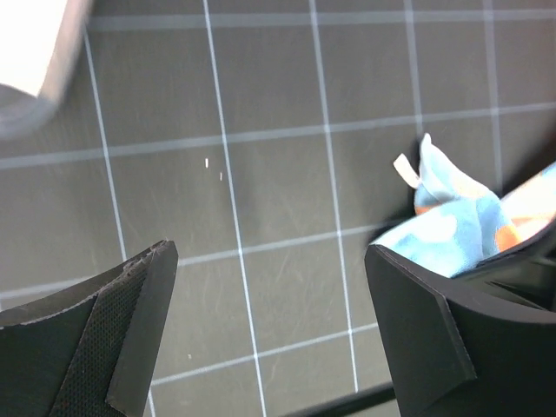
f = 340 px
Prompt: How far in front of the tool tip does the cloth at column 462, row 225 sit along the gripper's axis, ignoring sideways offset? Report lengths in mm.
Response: About 113 millimeters

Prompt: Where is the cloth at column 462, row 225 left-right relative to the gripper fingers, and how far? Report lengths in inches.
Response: Right 7.1 inches

